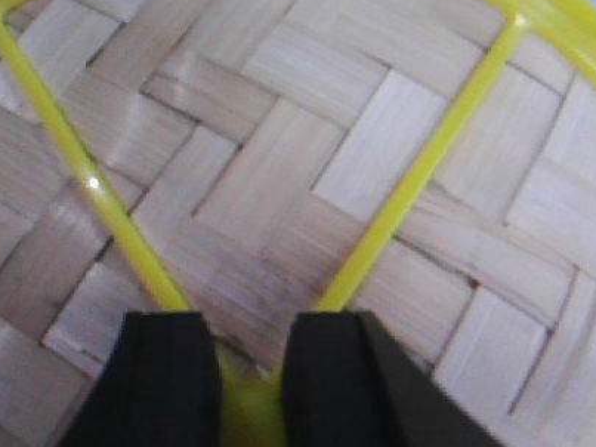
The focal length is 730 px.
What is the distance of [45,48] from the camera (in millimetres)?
165

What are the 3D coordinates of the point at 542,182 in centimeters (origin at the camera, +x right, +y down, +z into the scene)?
(5.4, -0.9, 16.6)

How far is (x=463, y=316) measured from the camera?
153mm

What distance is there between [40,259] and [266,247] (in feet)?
0.153

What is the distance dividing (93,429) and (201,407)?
0.014m

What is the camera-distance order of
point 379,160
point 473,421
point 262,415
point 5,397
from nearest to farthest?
point 473,421 → point 262,415 → point 5,397 → point 379,160

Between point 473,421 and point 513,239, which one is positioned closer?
point 473,421

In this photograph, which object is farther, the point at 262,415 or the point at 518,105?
the point at 518,105

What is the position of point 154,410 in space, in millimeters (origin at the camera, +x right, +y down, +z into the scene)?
(-18, 23, 90)

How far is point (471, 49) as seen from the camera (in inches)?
6.83

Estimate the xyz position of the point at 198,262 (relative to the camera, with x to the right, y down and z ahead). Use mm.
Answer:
(-20, 8, 150)

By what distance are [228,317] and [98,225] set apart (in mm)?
33

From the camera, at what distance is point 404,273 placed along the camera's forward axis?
15.4 cm

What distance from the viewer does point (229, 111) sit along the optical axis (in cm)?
16.1

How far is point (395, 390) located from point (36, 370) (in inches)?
3.16

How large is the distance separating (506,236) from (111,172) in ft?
0.280

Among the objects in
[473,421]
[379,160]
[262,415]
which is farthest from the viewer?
[379,160]

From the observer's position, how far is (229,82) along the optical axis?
16.3 cm

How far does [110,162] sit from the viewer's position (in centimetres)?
15.5

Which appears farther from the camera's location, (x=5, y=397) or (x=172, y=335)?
(x=5, y=397)

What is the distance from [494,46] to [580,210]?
0.043 meters

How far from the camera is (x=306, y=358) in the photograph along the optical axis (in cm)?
10.6

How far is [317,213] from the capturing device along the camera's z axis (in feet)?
0.509
